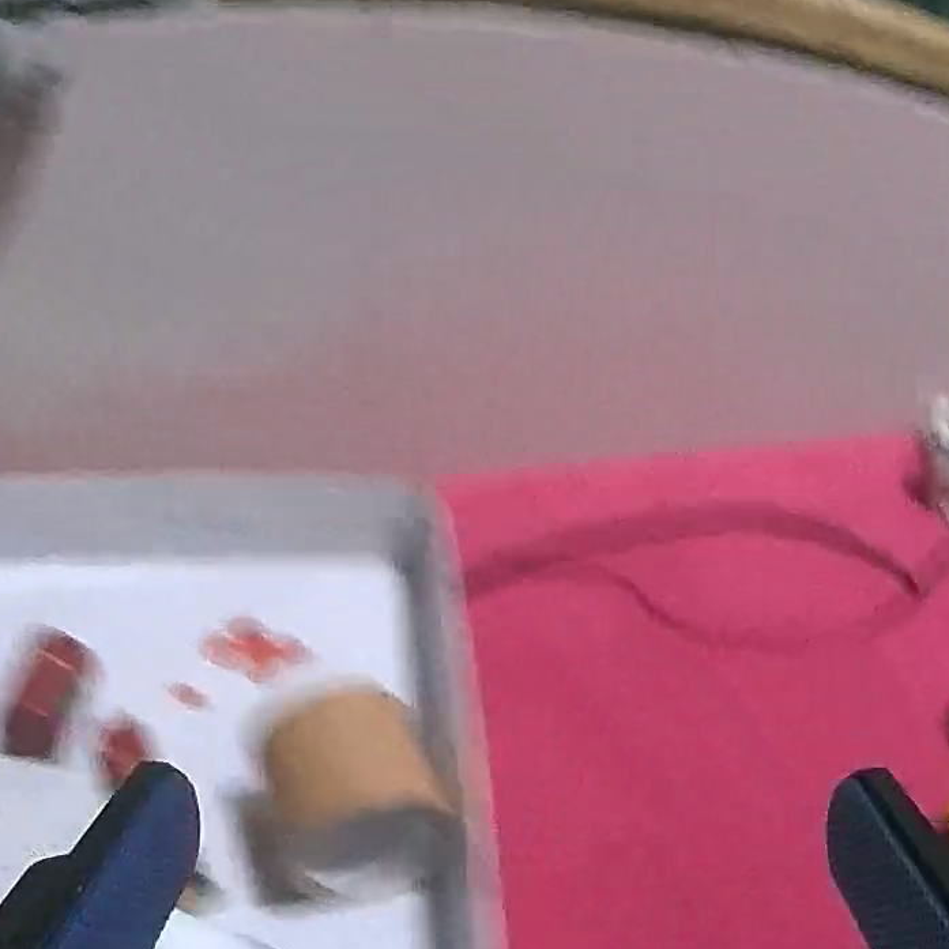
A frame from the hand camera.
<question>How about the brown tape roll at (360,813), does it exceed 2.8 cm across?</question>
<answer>yes</answer>
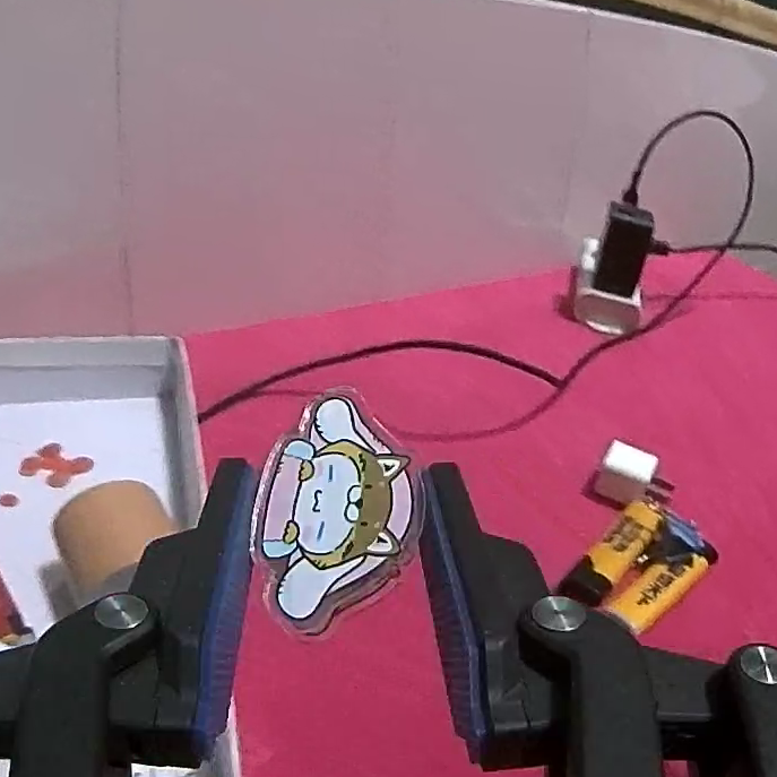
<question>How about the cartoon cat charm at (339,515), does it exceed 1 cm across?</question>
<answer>yes</answer>
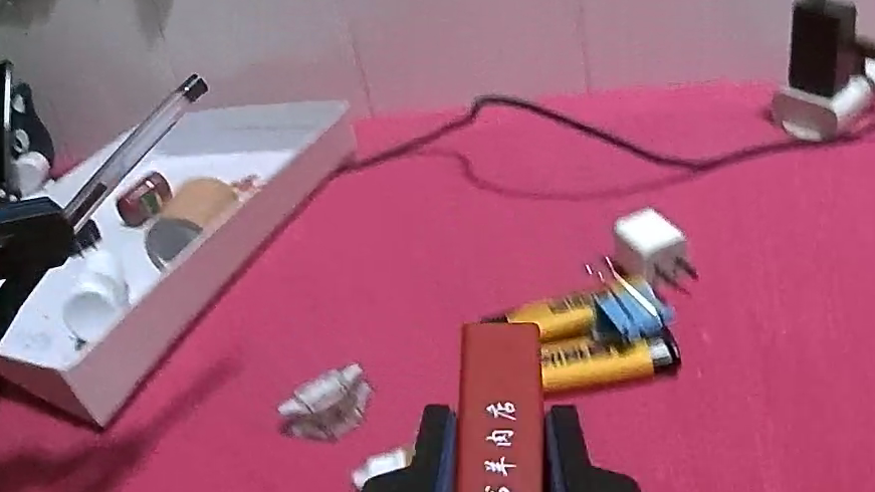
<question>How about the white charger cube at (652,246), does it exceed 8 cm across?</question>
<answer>no</answer>
